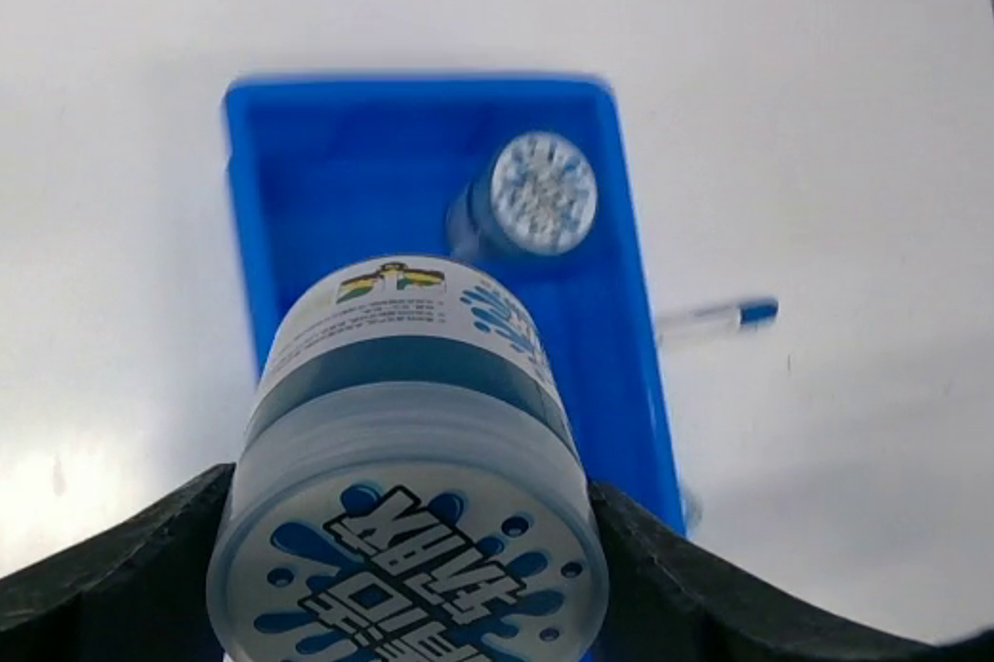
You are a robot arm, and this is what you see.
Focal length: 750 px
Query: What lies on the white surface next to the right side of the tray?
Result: A slim, pen-like object with a blue end lies next to it.
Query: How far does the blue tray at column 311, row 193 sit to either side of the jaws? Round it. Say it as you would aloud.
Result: Seven centimetres left
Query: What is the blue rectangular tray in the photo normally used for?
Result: It is normally used for holding or carrying small items together.
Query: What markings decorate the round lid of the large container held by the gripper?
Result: The lid has blue splash and droplet shapes with bold outlined lettering.
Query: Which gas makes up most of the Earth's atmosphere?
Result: Nitrogen makes up most of the Earth's atmosphere.
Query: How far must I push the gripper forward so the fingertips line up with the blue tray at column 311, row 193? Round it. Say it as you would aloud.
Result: Twenty-seven centimetres
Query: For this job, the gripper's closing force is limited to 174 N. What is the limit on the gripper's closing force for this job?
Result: 174 N
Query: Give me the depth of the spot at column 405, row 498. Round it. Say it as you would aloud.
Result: Eleven centimetres
